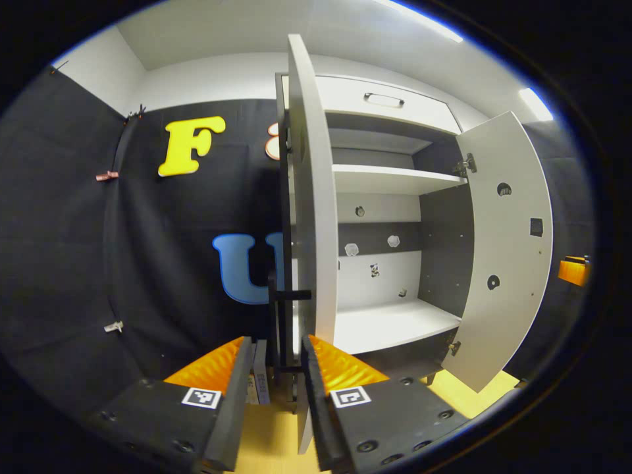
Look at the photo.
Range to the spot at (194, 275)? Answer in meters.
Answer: about 0.590 meters
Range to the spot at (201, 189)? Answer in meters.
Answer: about 0.601 meters
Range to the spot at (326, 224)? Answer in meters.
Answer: about 0.152 meters
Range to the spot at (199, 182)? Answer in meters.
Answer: about 0.599 meters
